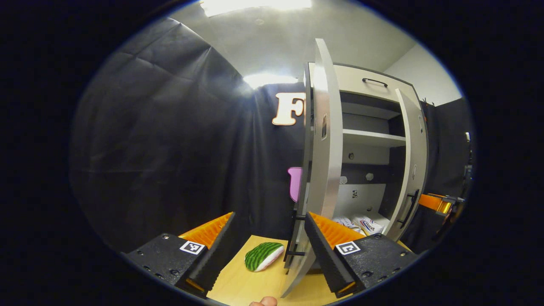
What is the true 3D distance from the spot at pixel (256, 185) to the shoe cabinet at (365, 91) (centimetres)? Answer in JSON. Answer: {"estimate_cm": 93.8}
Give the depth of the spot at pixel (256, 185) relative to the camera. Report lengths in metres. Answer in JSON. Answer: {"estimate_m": 0.989}
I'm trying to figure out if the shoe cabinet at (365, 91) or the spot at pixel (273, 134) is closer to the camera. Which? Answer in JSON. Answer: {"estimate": "shoe cabinet at (365, 91)"}
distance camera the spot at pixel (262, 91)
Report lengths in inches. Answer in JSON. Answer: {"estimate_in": 39.7}
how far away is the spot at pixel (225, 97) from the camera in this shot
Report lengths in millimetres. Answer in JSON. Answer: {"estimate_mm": 731}
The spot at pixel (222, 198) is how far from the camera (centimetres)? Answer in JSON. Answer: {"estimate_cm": 73.6}
